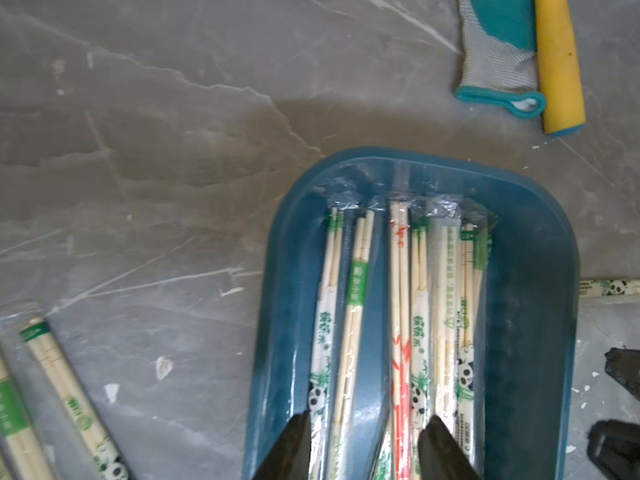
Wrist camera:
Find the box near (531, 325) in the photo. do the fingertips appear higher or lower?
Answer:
Lower
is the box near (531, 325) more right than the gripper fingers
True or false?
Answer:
True
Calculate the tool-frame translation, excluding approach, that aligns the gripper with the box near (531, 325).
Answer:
Right by 10.5 cm / down by 2.9 cm
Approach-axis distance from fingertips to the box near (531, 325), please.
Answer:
Around 8.8 cm
